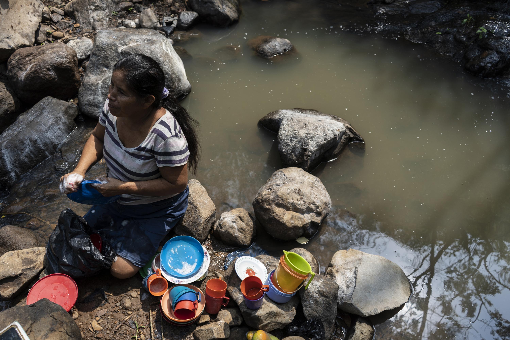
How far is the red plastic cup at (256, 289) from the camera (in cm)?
283.0
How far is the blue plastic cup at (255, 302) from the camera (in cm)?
267.6
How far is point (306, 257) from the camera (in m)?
3.242
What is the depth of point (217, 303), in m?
2.764
